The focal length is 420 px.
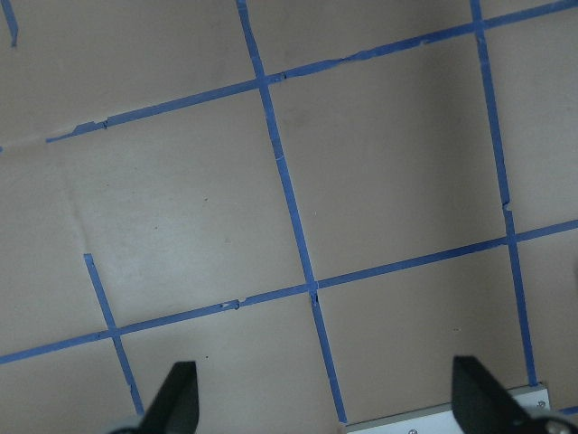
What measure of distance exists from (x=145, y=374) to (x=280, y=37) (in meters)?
0.431

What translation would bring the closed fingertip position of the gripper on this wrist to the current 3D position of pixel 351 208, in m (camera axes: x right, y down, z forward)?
(0.055, -0.067, 0.321)

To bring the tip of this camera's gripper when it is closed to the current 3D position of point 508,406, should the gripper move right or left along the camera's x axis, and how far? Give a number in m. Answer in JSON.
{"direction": "right", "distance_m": 0.047}

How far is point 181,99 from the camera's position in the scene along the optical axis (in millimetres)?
459

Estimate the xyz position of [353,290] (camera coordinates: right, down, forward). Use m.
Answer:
(0.071, 0.091, 0.499)

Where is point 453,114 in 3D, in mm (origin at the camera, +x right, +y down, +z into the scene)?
(176, -110, 462)

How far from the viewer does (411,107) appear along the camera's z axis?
0.460 metres

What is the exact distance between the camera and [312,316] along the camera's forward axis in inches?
19.88

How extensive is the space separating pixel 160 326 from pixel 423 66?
0.427 m

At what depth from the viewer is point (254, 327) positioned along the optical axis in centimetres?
50.8

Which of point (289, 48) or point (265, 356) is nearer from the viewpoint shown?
point (289, 48)

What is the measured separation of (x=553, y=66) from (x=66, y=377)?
2.223 ft

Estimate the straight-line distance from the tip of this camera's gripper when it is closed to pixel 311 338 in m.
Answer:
0.362

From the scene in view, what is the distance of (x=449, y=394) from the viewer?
0.524 metres

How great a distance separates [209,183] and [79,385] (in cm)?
30.8

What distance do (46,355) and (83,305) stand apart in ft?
0.279

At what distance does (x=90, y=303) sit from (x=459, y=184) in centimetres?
45.6

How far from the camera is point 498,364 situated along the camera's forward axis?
1.692 feet

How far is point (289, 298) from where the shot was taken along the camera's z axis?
0.501 meters

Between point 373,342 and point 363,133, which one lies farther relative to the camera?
point 373,342

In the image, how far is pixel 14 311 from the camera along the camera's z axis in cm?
50.4

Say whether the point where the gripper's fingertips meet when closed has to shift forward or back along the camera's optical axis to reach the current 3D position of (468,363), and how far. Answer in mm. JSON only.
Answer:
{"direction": "back", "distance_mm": 23}

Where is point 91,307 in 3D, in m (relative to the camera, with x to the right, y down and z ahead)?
(-0.244, 0.113, 0.503)

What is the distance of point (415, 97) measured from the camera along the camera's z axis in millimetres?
458

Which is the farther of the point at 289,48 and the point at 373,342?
the point at 373,342
